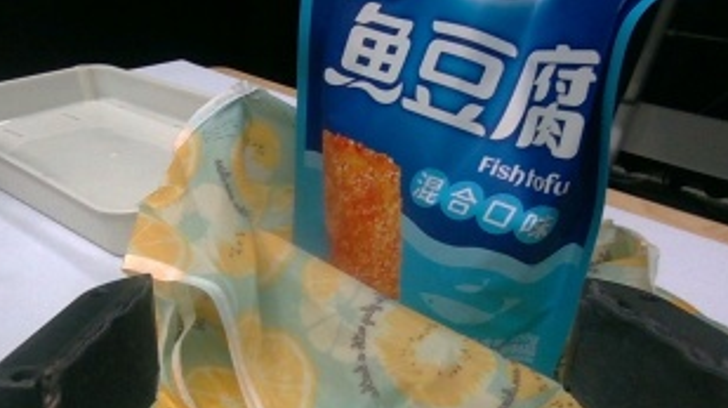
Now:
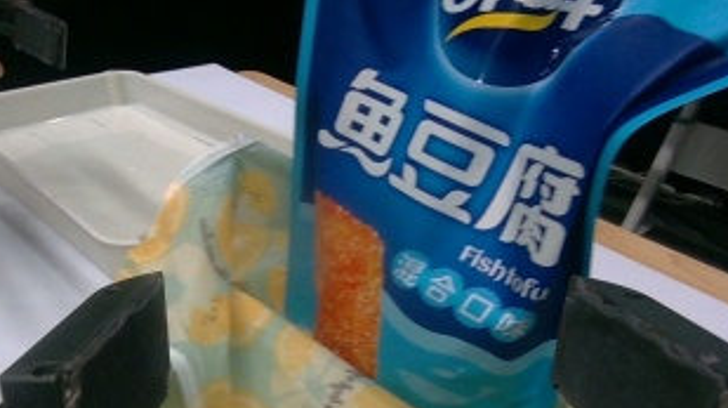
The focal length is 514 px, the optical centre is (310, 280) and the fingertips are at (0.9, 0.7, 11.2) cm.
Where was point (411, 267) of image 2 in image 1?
[430, 185]
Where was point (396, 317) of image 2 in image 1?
[418, 238]
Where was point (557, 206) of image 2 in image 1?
[574, 97]
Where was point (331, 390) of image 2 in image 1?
[362, 312]
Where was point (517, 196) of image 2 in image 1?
[531, 100]
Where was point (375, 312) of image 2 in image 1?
[395, 239]
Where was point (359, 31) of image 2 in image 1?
out of view
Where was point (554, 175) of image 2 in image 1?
[568, 69]
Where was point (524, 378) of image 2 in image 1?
[546, 285]
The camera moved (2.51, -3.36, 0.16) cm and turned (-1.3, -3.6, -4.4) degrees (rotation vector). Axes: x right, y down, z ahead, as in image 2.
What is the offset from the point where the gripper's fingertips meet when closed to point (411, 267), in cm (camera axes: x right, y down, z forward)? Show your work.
Match in image 1: (430, 185)
Lens distortion: small
Without the rotation = (430, 185) rotated by (1.3, 3.6, 4.4) degrees = (473, 182)
Shift in y = 182 - 267 = -85 px
Pixels from centre = 182 - 280 = -98 px
Depth = (focal length * move down - pixels from centre * move ahead) / shift = (514 * (-3.36) - (-98) * 0.16) / (-85) = (-1727.04 - (-15.68)) / (-85) = -1711.36 / (-85) = 20.1 cm
Right of the camera = (x - centre x) * depth / focal length = (411 - 310) * 20.1 / 514 = 3.9 cm
Down from the camera = (y - centre y) * depth / focal length = (267 - 280) * 20.1 / 514 = -0.5 cm
Offset = (right, down, depth) - fingertips = (3.9, -0.5, 20.1) - (0.9, 0.7, 11.2) = (3.0, -1.2, 8.9) cm
Between the fingers? no
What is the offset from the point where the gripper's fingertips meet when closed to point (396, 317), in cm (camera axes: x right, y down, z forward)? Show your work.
Match in image 1: (418, 238)
Lens distortion: small
Without the rotation = (418, 238) rotated by (1.3, 3.6, 4.4) degrees = (456, 235)
Shift in y = 235 - 317 = -82 px
Pixels from centre = 235 - 280 = -45 px
Depth = (focal length * move down - pixels from centre * move ahead) / shift = (514 * (-3.36) - (-45) * 0.16) / (-82) = (-1727.04 - (-7.2)) / (-82) = -1719.84 / (-82) = 21.0 cm
Right of the camera = (x - centre x) * depth / focal length = (396 - 310) * 21.0 / 514 = 3.5 cm
Down from the camera = (y - centre y) * depth / focal length = (317 - 280) * 21.0 / 514 = 1.5 cm
Offset = (right, down, depth) - fingertips = (3.5, 1.5, 21.0) - (0.9, 0.7, 11.2) = (2.6, 0.8, 9.8) cm
Between the fingers? no
